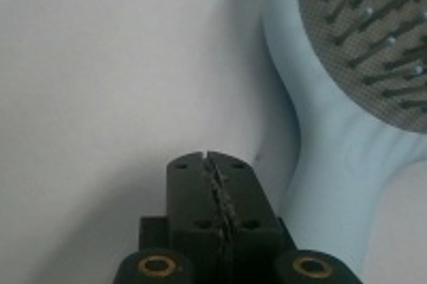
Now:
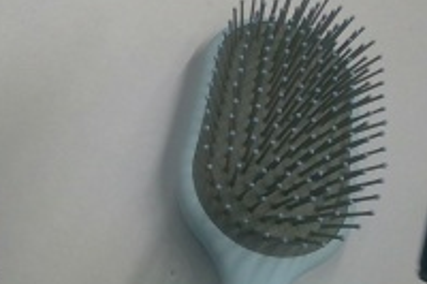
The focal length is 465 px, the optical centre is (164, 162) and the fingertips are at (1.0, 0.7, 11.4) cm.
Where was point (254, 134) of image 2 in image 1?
out of view
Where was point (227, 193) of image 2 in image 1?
[345, 16]
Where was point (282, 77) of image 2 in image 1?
out of view
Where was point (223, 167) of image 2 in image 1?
out of view
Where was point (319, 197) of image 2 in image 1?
out of view
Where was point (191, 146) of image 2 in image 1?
out of view
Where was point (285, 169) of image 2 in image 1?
out of view
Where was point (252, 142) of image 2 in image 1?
out of view
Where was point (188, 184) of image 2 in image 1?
out of view
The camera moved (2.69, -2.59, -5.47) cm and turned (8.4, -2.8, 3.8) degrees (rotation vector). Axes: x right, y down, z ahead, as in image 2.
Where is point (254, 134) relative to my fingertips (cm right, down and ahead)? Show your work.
In image 1: out of view, so can't triangulate
Estimated depth ≈ 17.7 cm
Right of the camera = (x − centre x) × depth ÷ focal length = (254 − 164) × 17.7 ÷ 465 = 3.4 cm
Down from the camera = (y − centre y) × depth ÷ focal length = (134 − 162) × 17.7 ÷ 465 = -1.1 cm
Offset = (right, down, depth) − fingertips = (3.4, -1.1, 17.7) − (1.0, 0.7, 11.4) = (2.4, -1.8, 6.3) cm
Between the fingers? no
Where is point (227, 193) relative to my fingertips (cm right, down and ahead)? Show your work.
In image 1: (345, 16)
Lens distortion: small
With the camera's turn undone = (345, 16) rotated by (-8.4, 2.8, -3.8) degrees = (357, 74)
Disparity in x = 357 − 227 = 130 px
Pixels from centre = 357 − 164 = 193 px
Depth = (focal length × move right − pixels from centre × move ahead) ÷ disparity = (465 × 2.69 − 193 × (-5.47)) ÷ 130 = (1250.85 − (-1055.71)) ÷ 130 = 2306.56 ÷ 130 = 17.7 cm
Right of the camera = (x − centre x) × depth ÷ focal length = (227 − 164) × 17.7 ÷ 465 = 2.4 cm
Down from the camera = (y − centre y) × depth ÷ focal length = (193 − 162) × 17.7 ÷ 465 = 1.2 cm
Offset = (right, down, depth) − fingertips = (2.4, 1.2, 17.7) − (1.0, 0.7, 11.4) = (1.4, 0.5, 6.3) cm
Between the fingers? no
